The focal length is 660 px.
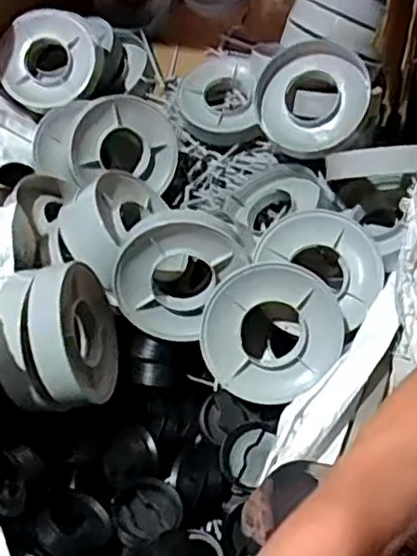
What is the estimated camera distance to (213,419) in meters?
0.774

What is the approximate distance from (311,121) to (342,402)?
1.451 ft

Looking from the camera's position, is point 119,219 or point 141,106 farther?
point 141,106

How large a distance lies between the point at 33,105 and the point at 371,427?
37.54 inches

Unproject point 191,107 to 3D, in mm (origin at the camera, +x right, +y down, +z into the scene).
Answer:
(-28, -289, 1138)

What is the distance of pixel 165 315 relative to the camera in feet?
2.612

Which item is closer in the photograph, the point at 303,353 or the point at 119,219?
the point at 303,353

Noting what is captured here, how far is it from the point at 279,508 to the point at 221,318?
0.260 m

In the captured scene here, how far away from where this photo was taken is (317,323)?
738 mm

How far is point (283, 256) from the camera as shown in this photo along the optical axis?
2.660 feet

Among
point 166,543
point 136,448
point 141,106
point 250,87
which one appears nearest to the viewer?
point 166,543

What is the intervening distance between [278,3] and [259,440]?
33.80 inches

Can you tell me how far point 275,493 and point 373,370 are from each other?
0.235m

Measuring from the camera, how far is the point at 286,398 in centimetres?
72.9

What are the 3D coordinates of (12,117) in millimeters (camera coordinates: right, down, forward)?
(-335, -274, 1169)

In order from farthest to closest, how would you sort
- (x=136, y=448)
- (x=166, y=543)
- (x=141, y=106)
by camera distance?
1. (x=141, y=106)
2. (x=136, y=448)
3. (x=166, y=543)

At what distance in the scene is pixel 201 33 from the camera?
51.58 inches

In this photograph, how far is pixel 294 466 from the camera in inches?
22.68

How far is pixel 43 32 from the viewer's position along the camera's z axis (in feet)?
3.719

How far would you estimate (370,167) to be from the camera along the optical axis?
0.845 m

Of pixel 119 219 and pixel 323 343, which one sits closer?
pixel 323 343

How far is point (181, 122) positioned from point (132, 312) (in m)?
0.444

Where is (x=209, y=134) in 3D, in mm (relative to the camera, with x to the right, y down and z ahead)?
(3, -232, 1084)
